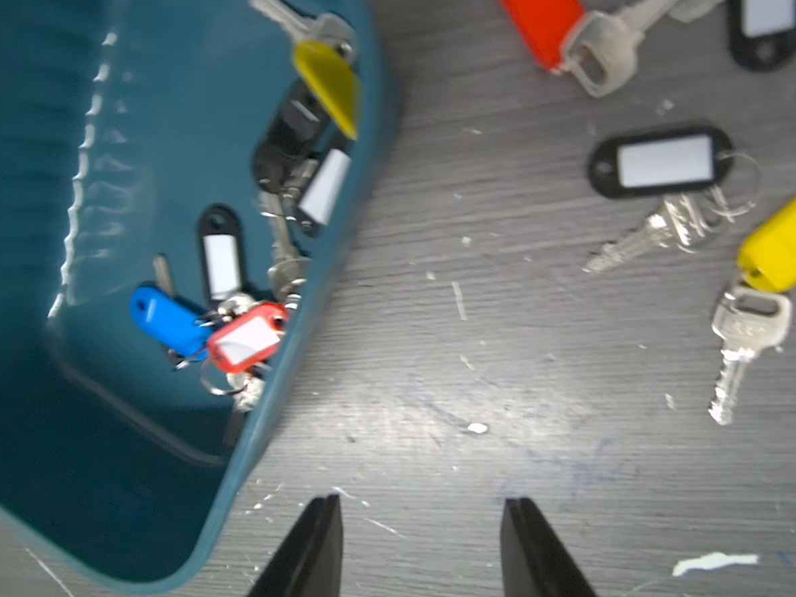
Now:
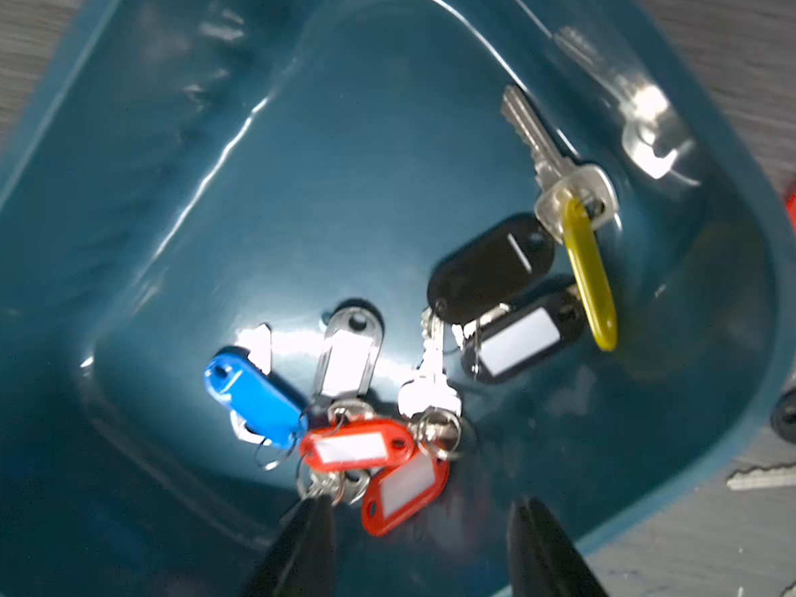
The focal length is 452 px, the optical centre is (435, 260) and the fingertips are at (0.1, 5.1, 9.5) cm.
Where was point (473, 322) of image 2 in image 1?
[296, 186]
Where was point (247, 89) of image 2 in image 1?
[89, 66]
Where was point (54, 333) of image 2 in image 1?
[17, 303]
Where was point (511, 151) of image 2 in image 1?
[270, 35]
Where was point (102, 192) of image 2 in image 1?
out of view
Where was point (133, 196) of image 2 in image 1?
[34, 166]
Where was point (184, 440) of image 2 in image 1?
[137, 386]
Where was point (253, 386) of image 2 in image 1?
[166, 310]
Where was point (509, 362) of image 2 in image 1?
[327, 205]
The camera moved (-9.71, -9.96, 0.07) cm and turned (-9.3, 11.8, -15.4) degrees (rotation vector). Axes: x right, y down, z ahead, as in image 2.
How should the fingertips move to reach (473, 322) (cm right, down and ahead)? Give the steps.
Same point in image 1: (296, 186)
Lens distortion: small
Without the rotation = (296, 186) rotated by (9.3, -11.8, 15.4) degrees = (216, 45)
Disparity in y = 45 - 322 = -277 px
Pixels from centre = 45 - 260 = -215 px
Depth = (focal length * move down - pixels from centre * move ahead) / disparity = (452 * (-9.96) - (-215) * 0.07) / (-277) = (-4501.92 - (-15.05)) / (-277) = -4486.87 / (-277) = 16.2 cm
Right of the camera = (x - centre x) * depth / focal length = (473 - 435) * 16.2 / 452 = 1.4 cm
Down from the camera = (y - centre y) * depth / focal length = (322 - 260) * 16.2 / 452 = 2.2 cm
Offset = (right, down, depth) - fingertips = (1.4, 2.2, 16.2) - (0.1, 5.1, 9.5) = (1.3, -2.9, 6.7) cm
Would the fingertips close on that exact spot? no
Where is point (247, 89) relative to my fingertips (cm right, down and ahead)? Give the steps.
Same point in image 1: (89, 66)
Lens distortion: small
Without the rotation = (89, 66) rotated by (9.3, -11.8, 15.4) degrees = (-43, -218)
Disparity in y = -218 - 89 = -307 px
Pixels from centre = -218 - 260 = -478 px
Depth = (focal length * move down - pixels from centre * move ahead) / disparity = (452 * (-9.96) - (-478) * 0.07) / (-307) = (-4501.92 - (-33.46)) / (-307) = -4468.46 / (-307) = 14.6 cm
Right of the camera ≈ -6.1 cm
Down from the camera ≈ -5.1 cm
Offset = (right, down, depth) - fingertips = (-6.1, -5.1, 14.6) - (0.1, 5.1, 9.5) = (-6.2, -10.2, 5.1) cm
Would the fingertips close on that exact spot? no
